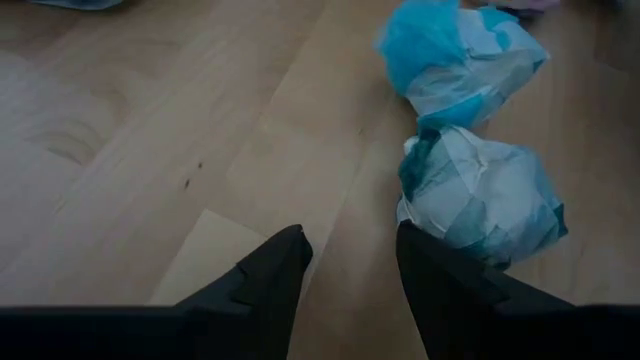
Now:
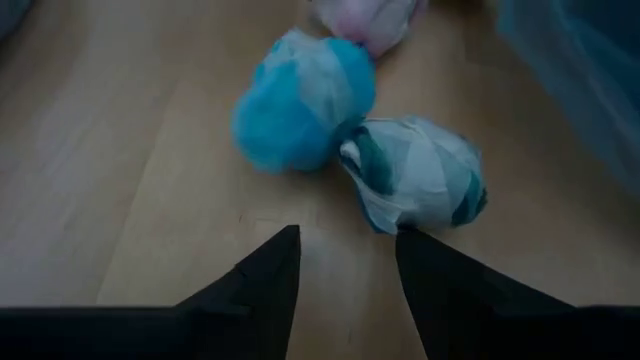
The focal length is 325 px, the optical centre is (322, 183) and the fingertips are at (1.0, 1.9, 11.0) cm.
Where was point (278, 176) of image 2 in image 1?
[397, 100]
